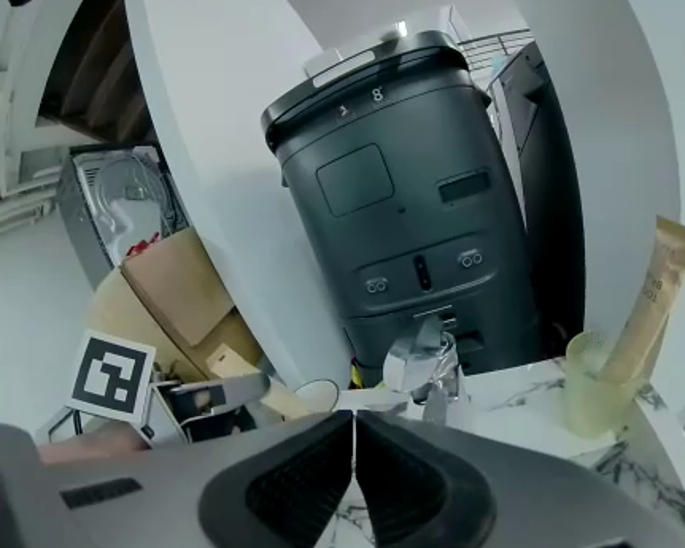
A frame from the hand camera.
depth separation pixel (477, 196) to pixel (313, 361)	0.30 m
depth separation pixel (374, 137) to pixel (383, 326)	0.15 m
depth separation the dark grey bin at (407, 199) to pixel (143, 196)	0.64 m
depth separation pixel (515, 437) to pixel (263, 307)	0.45 m
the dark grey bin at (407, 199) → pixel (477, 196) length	0.15 m
